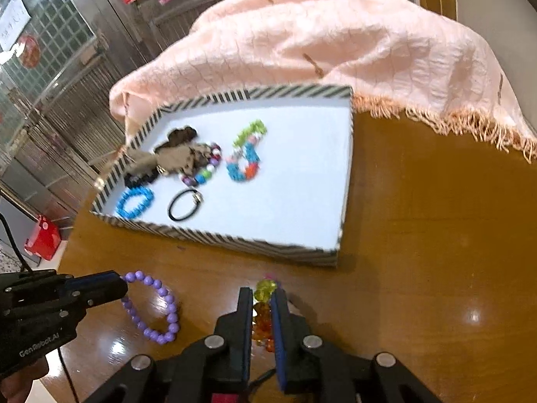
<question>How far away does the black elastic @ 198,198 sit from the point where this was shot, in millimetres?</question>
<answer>~263 mm</answer>
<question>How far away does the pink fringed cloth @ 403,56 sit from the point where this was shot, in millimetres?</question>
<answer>~199 mm</answer>
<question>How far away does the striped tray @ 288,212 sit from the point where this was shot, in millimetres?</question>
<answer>~224 mm</answer>
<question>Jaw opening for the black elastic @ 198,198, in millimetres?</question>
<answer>~46 mm</answer>
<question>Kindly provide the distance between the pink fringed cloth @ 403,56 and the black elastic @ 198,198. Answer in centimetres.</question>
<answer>~32.4 cm</answer>
